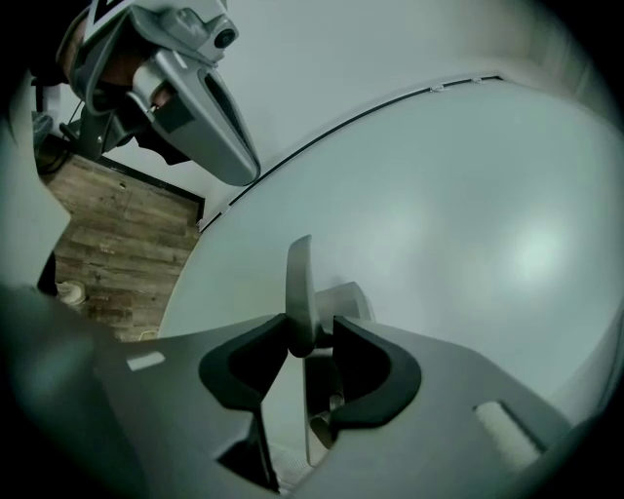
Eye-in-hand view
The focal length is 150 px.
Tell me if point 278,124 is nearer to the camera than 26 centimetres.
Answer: nope
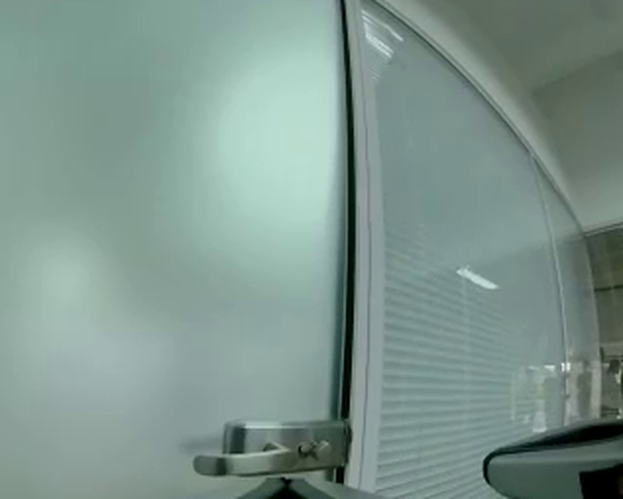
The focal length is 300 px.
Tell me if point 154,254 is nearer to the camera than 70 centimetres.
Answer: yep
